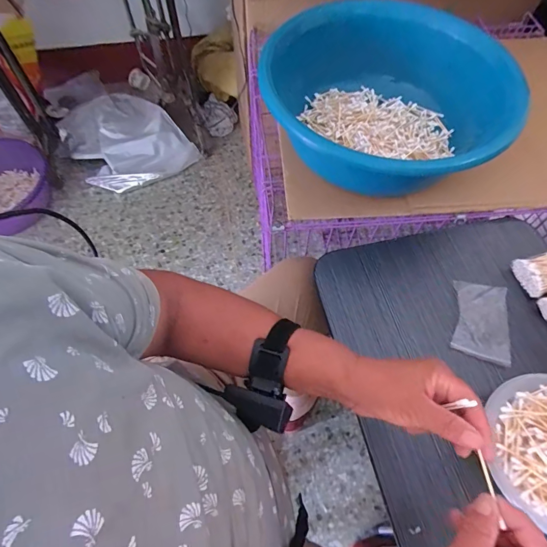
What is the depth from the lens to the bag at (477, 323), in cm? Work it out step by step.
Opposite edges: (481, 284), (481, 360)
True size across the line of sight ≈ 11.0 cm
Size in the image = 360 − 284 = 76 px
Focal length ≈ 380 px
Depth = focal length × true size / size in the image = 380 × 11.0 / 76 = 55.0 cm
